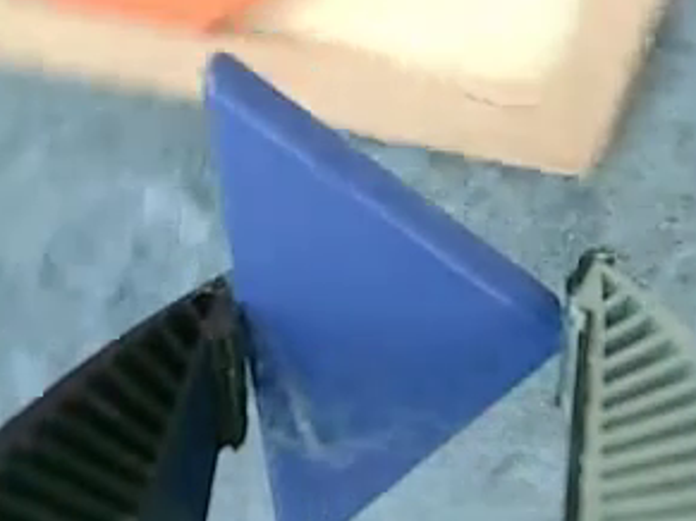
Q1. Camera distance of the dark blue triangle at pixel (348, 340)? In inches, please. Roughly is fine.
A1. about 5 in

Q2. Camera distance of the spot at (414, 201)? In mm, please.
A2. about 113 mm

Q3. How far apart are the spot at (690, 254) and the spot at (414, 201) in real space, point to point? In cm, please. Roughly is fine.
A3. about 7 cm

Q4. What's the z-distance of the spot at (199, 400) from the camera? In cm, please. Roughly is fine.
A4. about 11 cm

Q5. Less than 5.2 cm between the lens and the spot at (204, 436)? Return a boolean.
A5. false

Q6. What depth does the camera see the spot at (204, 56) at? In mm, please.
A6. about 141 mm

